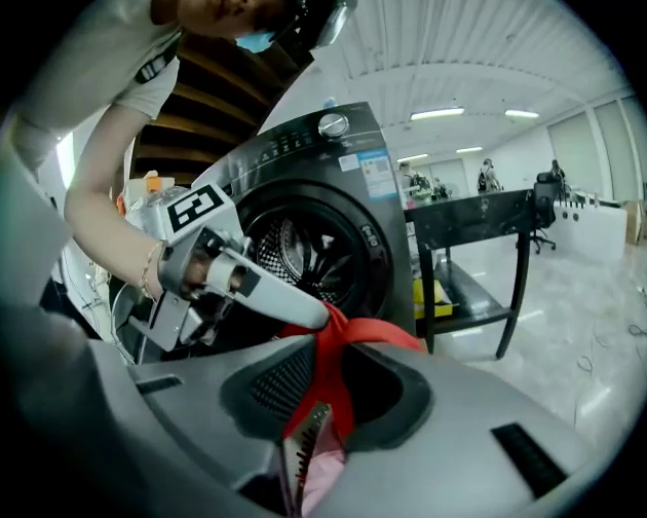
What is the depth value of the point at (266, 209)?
36.8 cm.

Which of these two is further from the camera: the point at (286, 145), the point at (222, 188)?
The point at (222, 188) is further.

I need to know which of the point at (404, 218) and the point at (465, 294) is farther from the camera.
The point at (465, 294), by depth.

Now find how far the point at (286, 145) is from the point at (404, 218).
Best guess: 31.7 cm.

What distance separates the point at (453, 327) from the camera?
Close to 50.1 cm.

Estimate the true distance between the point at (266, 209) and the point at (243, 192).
It's about 7.5 cm.

